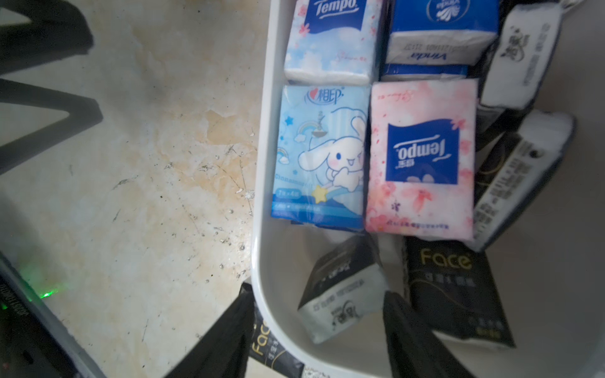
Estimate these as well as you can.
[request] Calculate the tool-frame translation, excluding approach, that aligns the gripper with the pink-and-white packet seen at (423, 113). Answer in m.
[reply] right by 0.054 m, up by 0.071 m
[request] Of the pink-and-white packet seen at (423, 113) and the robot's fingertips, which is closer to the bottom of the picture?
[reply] the robot's fingertips
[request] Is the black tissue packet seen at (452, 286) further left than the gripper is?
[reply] no
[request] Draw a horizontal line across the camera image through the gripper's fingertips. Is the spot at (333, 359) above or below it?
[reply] below
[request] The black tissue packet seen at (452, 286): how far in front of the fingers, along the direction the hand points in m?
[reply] 0.018 m
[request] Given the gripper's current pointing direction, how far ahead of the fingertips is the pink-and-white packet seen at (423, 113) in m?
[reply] 0.043 m
